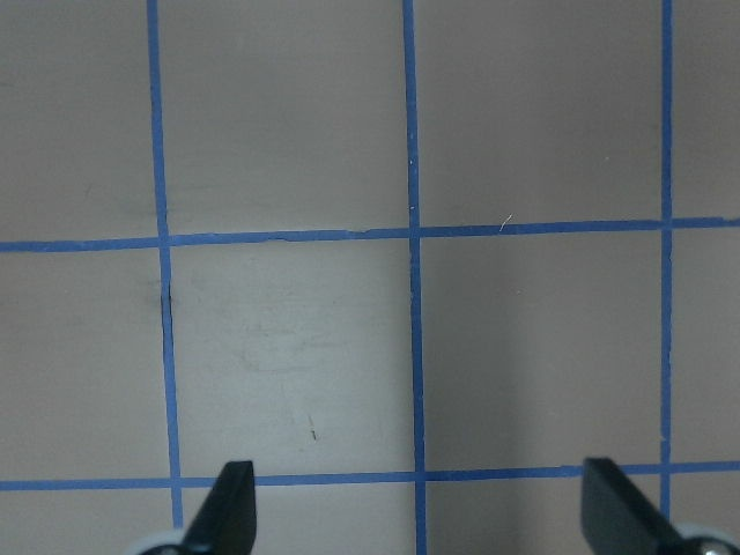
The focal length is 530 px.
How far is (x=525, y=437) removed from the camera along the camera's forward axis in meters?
0.52

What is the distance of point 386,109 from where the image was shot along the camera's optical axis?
19.92 inches

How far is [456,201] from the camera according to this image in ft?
1.68

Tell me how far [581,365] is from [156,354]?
16.24 inches

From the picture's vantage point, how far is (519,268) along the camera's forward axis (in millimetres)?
514

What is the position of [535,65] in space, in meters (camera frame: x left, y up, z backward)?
(-0.151, 0.199, -0.502)

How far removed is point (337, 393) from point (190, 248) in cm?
20.0

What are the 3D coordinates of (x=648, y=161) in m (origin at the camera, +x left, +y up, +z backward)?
(-0.259, 0.110, -0.507)

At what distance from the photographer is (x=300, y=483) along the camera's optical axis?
528mm

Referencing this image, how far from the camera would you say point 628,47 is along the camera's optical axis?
1.643ft

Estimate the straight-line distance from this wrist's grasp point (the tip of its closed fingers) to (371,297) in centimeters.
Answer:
35.8

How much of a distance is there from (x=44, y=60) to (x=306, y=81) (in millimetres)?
251

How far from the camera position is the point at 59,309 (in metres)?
0.52

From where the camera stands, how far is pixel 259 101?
50.7 centimetres

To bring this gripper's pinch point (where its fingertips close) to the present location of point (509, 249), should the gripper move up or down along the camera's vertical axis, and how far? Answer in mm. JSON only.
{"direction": "up", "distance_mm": 85}

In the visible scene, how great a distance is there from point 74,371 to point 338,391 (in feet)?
0.85

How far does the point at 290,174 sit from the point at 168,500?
344 millimetres

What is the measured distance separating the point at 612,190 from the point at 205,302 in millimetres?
405

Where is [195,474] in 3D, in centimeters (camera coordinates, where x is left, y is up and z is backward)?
(17.7, -19.6, -52.8)

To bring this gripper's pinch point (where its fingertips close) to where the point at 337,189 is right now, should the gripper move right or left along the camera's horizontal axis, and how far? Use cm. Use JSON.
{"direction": "left", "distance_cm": 4.8}

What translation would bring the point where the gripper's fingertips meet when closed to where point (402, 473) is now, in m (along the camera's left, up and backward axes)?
(-0.015, -0.135, -0.366)

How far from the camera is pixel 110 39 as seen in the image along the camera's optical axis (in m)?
0.50
